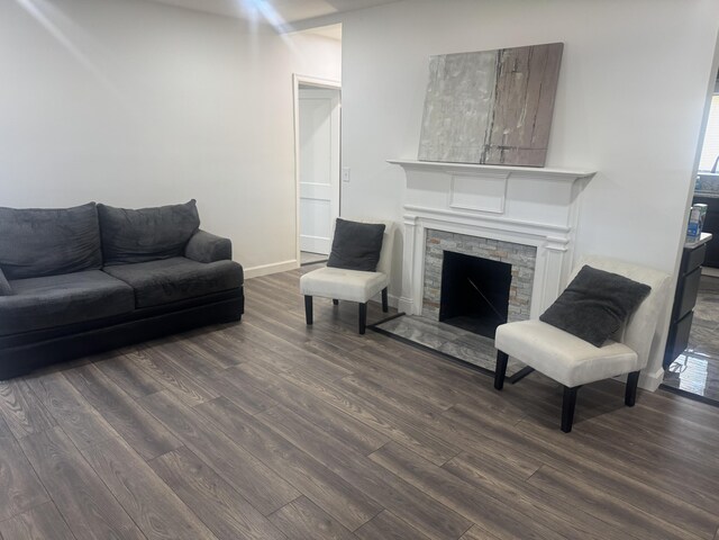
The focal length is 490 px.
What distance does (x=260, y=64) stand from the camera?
16.6 ft

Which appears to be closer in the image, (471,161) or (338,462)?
(338,462)

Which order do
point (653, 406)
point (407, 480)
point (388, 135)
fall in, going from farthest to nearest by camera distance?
point (388, 135)
point (653, 406)
point (407, 480)

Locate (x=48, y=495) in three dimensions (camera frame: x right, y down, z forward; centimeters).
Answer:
(-134, 97, 212)

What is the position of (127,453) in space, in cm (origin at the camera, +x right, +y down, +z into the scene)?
(-113, 90, 240)

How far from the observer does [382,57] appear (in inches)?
165

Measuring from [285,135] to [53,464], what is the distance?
3965 millimetres

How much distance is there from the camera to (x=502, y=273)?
4.02 metres

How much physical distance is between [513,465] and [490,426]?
32 centimetres

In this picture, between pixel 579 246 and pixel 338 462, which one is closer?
pixel 338 462

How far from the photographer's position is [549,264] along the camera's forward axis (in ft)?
11.1

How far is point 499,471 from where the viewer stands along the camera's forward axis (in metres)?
2.32

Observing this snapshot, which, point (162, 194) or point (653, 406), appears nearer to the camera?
point (653, 406)

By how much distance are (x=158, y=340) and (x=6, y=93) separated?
2153 millimetres

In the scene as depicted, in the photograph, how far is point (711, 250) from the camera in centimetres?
584

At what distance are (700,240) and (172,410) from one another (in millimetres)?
3446

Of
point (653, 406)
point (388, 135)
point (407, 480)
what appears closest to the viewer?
point (407, 480)

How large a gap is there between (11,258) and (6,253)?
0.05 meters

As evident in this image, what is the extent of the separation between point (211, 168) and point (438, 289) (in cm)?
257

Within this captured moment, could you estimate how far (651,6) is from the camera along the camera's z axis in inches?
109

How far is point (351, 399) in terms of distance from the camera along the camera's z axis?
116 inches

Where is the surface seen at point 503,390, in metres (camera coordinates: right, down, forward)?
(0.90, 0.75, 3.07)

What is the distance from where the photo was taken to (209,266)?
3982 mm
